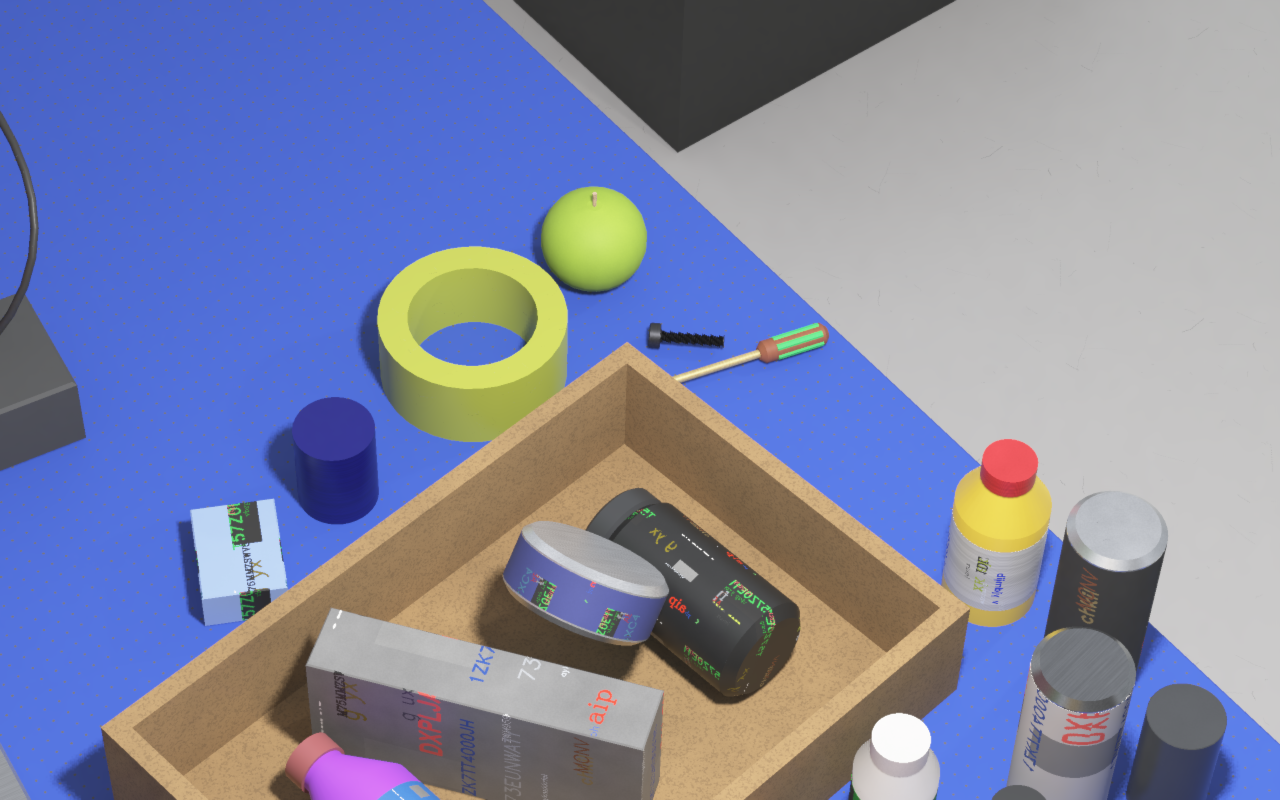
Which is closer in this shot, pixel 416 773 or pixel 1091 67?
pixel 416 773

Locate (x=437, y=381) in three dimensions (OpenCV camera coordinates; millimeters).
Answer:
(-116, -11, 1865)

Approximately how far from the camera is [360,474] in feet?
6.008

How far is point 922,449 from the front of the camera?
6.242ft

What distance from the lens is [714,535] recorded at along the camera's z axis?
6.085ft

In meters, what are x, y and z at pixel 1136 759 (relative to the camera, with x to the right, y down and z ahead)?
(0.262, 0.189, 1.719)

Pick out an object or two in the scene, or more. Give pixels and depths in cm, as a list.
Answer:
- screwdriver (769,350): 193.2 cm
- can (1073,715): 163.1 cm

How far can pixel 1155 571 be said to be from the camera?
5.578 ft

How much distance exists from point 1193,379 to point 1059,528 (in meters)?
0.224

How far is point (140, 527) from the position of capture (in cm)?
185.3

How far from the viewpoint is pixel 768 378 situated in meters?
1.935

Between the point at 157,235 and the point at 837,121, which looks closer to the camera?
the point at 157,235

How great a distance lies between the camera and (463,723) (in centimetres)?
168.7

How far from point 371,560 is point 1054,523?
124.3cm

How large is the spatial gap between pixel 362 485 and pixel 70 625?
0.180 m

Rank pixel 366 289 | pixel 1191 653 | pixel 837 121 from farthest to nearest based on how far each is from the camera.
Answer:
pixel 837 121
pixel 1191 653
pixel 366 289

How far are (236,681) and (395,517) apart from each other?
12.5cm

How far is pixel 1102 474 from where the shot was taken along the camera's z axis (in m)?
2.927
